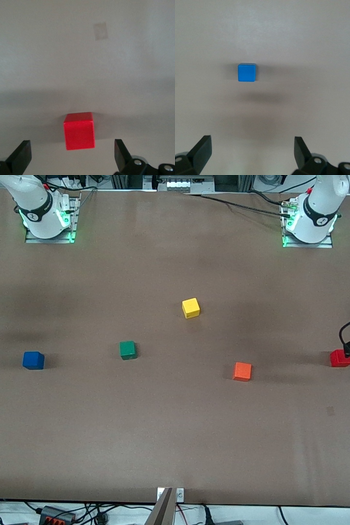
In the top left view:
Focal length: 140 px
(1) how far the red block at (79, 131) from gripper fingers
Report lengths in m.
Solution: 0.066
